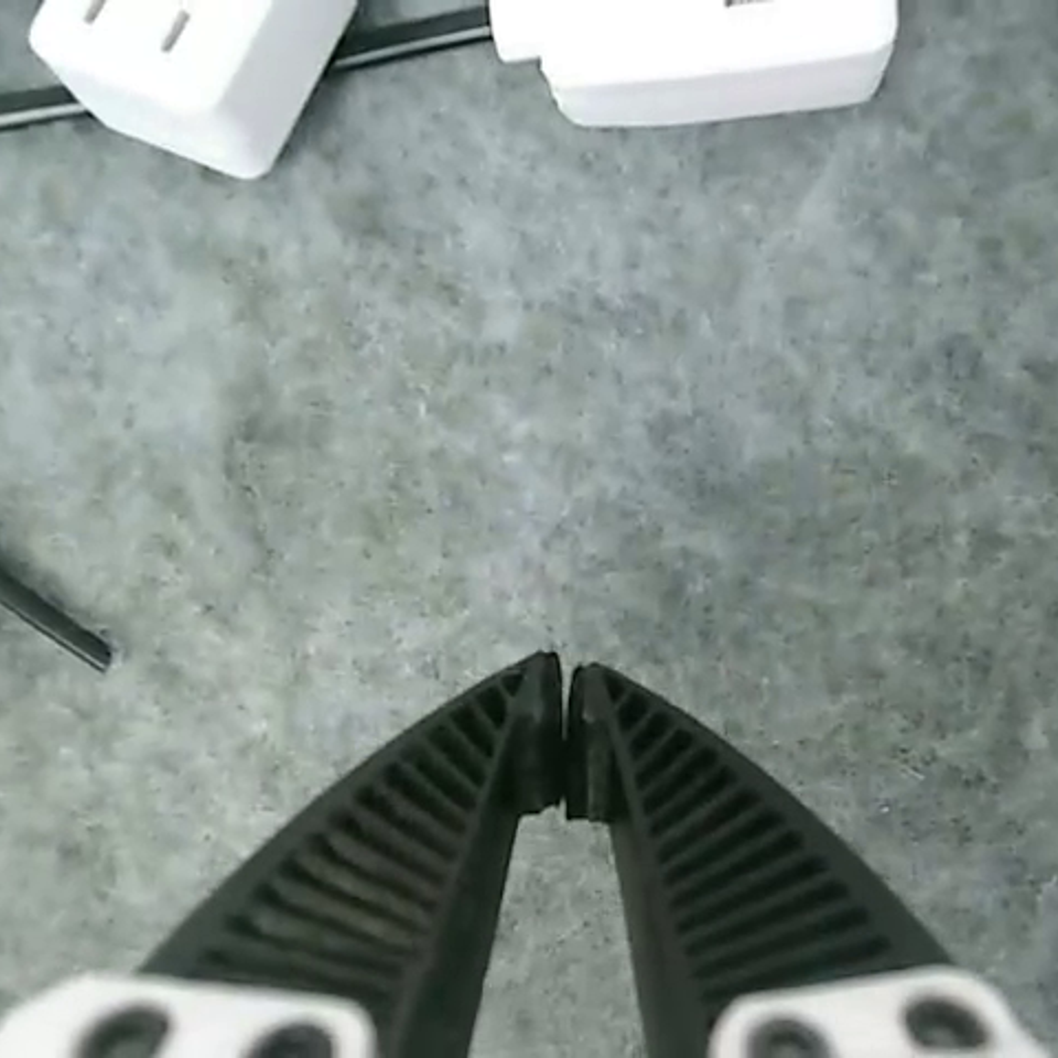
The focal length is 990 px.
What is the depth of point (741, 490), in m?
0.158
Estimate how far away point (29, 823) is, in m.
0.155
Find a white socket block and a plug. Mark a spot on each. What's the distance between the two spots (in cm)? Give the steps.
White socket block: pixel (620, 60), depth ≈ 14.0 cm
Plug: pixel (199, 78), depth ≈ 13.1 cm
Offset across the image ≈ 5.6 cm
Depth offset = 14.0 - 13.1 = 0.9 cm
Total distance = √(offset across the image² + depth offset²) = √(5.6² + 0.9²) = 5.7 cm
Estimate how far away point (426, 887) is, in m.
0.089
